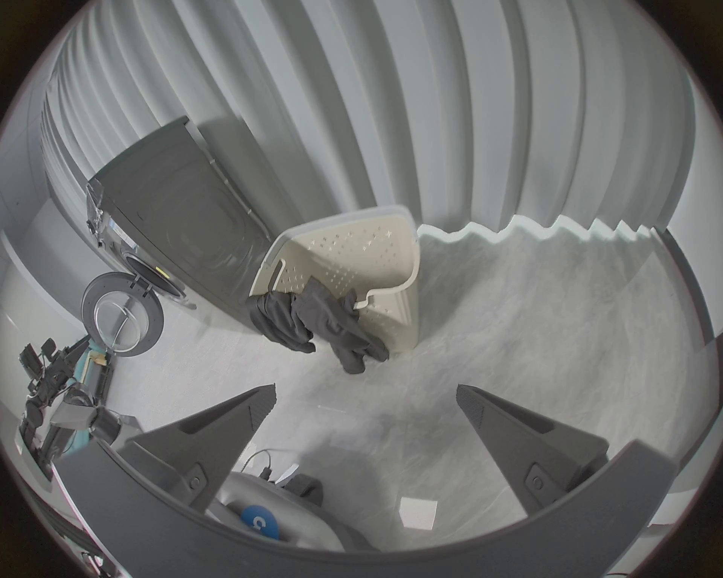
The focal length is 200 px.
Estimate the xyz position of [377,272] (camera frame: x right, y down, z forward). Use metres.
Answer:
(0.049, -0.048, 0.623)

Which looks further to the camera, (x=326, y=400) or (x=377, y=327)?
(x=326, y=400)

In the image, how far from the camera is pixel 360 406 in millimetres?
523

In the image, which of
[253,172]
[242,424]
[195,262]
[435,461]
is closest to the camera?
[242,424]

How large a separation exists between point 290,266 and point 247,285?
0.292 metres

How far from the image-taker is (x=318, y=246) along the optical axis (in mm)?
564

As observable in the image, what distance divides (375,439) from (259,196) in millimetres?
1004

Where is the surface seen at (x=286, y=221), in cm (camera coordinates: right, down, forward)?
(-37.0, -32.4, 89.8)

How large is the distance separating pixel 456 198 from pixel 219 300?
3.052ft

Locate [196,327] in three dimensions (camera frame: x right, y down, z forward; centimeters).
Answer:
(-105.8, 25.8, 101.2)

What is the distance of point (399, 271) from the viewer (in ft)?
1.958

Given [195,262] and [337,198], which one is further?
[337,198]

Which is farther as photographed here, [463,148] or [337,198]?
[337,198]

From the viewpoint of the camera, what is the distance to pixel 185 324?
1088mm

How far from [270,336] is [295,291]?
7.52 inches

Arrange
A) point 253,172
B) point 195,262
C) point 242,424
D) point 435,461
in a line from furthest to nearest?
point 253,172 > point 195,262 > point 435,461 > point 242,424

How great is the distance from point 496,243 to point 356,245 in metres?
0.592

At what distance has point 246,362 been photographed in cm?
74.3

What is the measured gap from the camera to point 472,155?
53.8 cm

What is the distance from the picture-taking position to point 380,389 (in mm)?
536

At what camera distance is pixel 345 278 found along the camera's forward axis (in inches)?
26.24

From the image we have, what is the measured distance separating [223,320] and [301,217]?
582 millimetres

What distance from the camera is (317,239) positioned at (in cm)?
54.1
